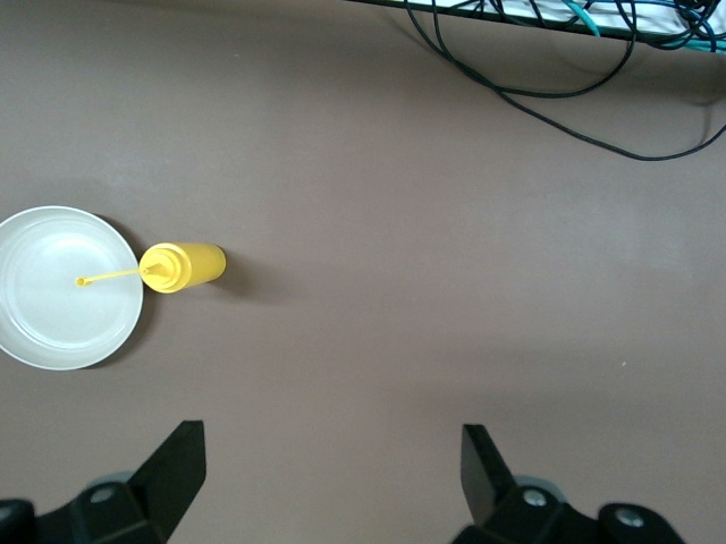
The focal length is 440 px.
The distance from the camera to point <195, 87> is 541 mm.
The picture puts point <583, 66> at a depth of 564 mm.
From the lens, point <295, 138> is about 550 mm away.
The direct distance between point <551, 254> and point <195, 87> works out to 501 mm.
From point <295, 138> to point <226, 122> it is 88 mm.
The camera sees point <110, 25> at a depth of 532 mm.
